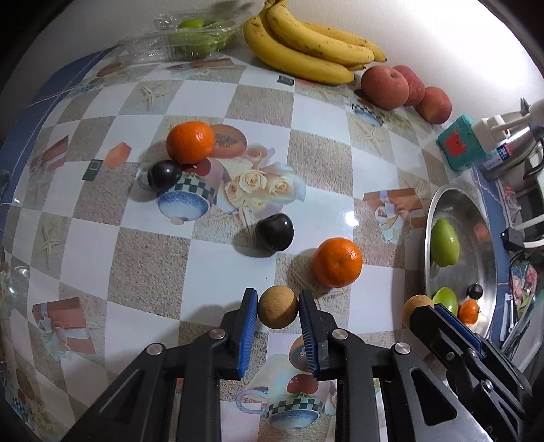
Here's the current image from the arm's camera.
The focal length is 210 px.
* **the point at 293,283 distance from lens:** 0.158 meters
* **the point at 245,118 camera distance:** 0.181 meters
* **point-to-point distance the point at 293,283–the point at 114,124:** 0.251 meters
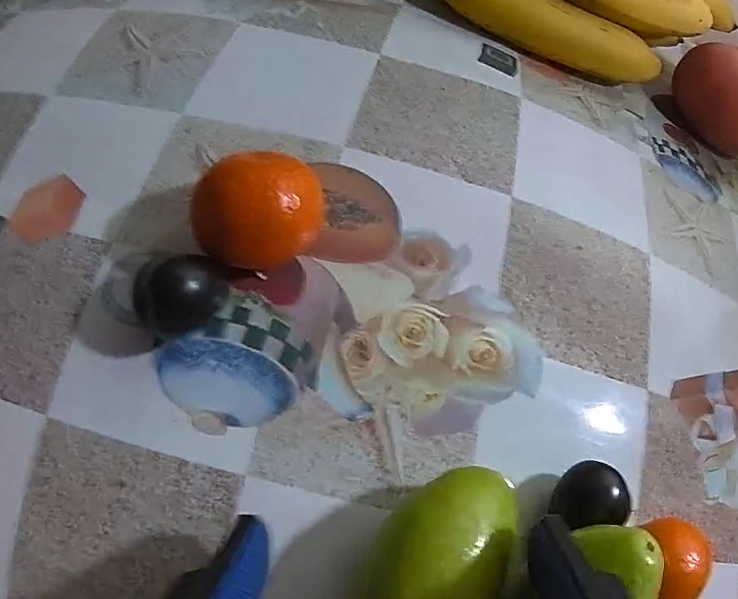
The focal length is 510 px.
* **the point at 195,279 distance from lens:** 0.135 meters
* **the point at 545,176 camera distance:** 0.202 meters
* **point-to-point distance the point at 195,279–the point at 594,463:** 0.127 meters
